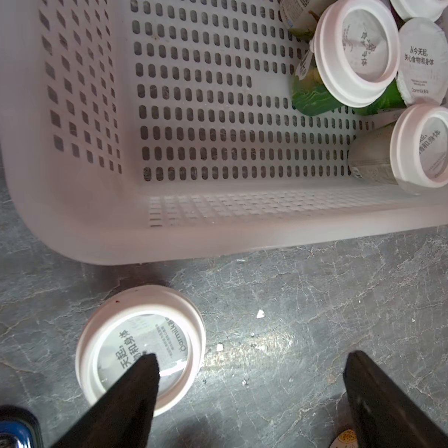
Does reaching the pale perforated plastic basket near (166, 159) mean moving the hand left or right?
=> Hmm, left.
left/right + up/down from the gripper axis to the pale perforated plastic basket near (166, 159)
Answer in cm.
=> Aligning the claw with the pale perforated plastic basket near (166, 159) in the end effector's frame takes 7.3 centimeters to the left and 3.6 centimeters up.
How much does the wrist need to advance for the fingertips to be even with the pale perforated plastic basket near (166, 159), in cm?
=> The pale perforated plastic basket near (166, 159) is 15.1 centimeters ahead.
